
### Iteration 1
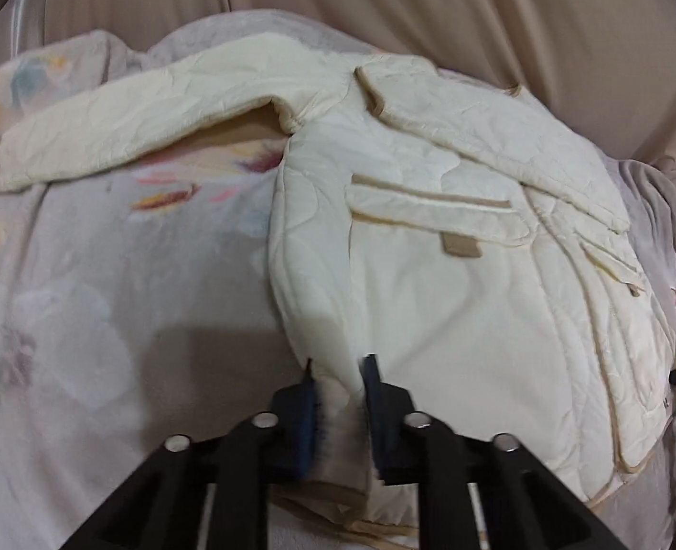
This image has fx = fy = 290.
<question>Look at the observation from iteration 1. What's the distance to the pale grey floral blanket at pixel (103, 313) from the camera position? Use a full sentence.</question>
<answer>The depth of the pale grey floral blanket at pixel (103, 313) is 14cm.</answer>
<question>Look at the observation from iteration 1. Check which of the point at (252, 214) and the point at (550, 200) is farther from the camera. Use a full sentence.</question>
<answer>For the point at (252, 214) versus the point at (550, 200), the deeper object is the point at (550, 200).</answer>

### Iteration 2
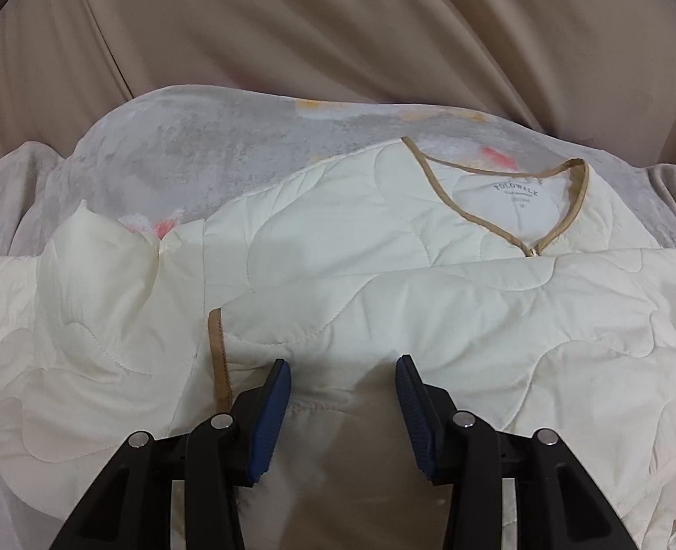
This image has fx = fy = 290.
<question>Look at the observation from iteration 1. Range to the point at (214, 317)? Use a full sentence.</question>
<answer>The image puts the point at (214, 317) at a depth of 15cm.</answer>
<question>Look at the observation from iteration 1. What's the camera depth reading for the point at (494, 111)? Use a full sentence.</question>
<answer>In camera coordinates, the point at (494, 111) has a depth of 32cm.</answer>

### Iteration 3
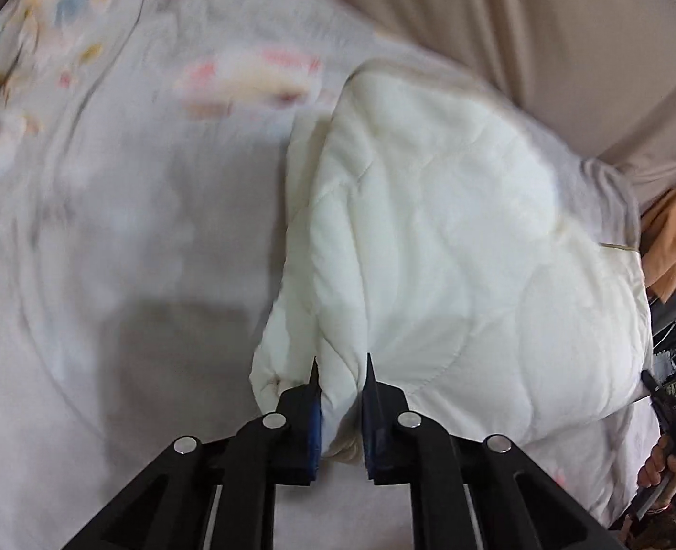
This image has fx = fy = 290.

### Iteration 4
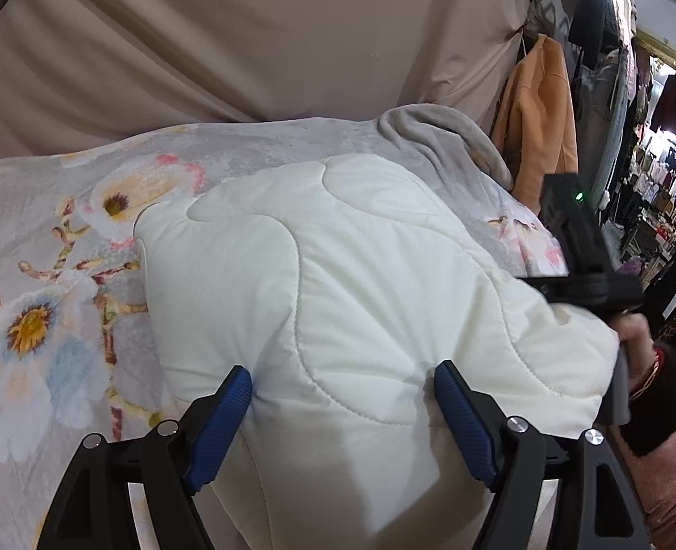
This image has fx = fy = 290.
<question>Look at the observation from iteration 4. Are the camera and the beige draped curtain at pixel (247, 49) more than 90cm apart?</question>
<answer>No</answer>
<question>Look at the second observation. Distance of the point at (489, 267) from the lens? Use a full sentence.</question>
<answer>In camera coordinates, the point at (489, 267) has a depth of 14cm.</answer>
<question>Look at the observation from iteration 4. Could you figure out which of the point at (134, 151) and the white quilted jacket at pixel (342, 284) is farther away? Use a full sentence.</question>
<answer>Comparing the point at (134, 151) with the white quilted jacket at pixel (342, 284), the object at greater depth is the point at (134, 151).</answer>
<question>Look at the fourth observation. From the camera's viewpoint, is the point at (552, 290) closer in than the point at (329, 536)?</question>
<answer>No</answer>
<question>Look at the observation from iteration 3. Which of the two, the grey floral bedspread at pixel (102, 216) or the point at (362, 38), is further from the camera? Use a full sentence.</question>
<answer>Given the grey floral bedspread at pixel (102, 216) and the point at (362, 38), the farther one from the lens is the point at (362, 38).</answer>
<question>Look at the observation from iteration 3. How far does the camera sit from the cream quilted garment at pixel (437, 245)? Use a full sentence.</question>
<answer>From where the picture was taken, the cream quilted garment at pixel (437, 245) is about 17cm away.</answer>
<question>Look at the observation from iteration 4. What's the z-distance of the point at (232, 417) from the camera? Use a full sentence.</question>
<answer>Relative to the camera, the point at (232, 417) sits at a depth of 9cm.</answer>
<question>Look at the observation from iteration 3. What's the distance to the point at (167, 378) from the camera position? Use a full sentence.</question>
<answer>The point at (167, 378) sits 13cm from the camera.</answer>
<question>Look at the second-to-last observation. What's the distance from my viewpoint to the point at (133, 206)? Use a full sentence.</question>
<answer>The distance between the lens and the point at (133, 206) is 16cm.</answer>
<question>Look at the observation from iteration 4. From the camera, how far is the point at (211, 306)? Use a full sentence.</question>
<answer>Looking through the camera, the point at (211, 306) is about 12cm away.</answer>
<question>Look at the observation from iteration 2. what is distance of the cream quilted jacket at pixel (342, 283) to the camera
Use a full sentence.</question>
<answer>From the lens, the cream quilted jacket at pixel (342, 283) is about 14cm away.</answer>
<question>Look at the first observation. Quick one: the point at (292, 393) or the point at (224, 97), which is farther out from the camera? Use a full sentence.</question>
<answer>Of the point at (224, 97) and the point at (292, 393), the camera is farther from the point at (224, 97).</answer>
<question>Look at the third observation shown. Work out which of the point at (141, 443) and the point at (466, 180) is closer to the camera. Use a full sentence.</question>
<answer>When the point at (141, 443) and the point at (466, 180) are compared by distance to the camera, the closer is the point at (141, 443).</answer>
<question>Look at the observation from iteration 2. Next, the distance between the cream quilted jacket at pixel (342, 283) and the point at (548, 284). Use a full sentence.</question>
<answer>The point at (548, 284) lies at a distance from the cream quilted jacket at pixel (342, 283) of about 11cm.</answer>
